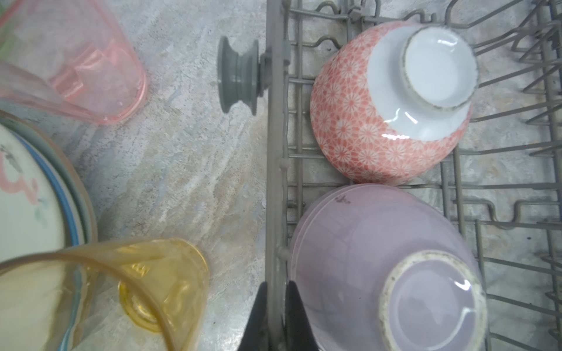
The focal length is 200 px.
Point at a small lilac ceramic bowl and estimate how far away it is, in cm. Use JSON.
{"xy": [383, 268], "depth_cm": 9.0}
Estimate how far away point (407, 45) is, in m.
0.109
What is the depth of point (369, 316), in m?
0.088
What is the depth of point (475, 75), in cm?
11.1
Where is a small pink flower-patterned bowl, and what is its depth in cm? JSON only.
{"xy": [395, 88], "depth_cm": 11.3}
